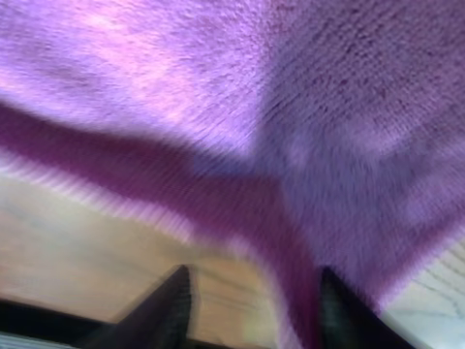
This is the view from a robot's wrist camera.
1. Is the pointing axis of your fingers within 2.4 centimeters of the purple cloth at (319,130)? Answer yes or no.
no
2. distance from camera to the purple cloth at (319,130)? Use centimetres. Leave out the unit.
9
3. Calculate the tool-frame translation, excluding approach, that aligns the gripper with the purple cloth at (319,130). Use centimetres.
2 to the right, 4 up
